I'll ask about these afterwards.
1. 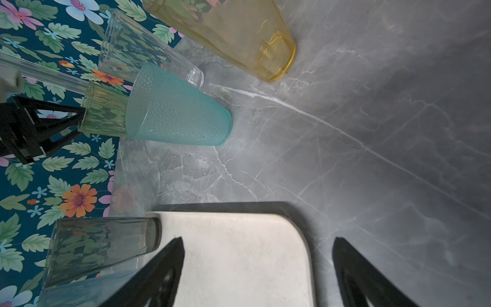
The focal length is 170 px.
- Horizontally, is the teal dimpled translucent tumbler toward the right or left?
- Left.
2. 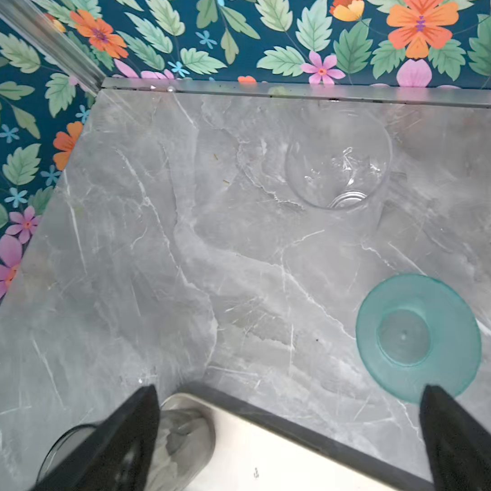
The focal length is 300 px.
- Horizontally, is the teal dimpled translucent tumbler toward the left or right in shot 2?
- Right.
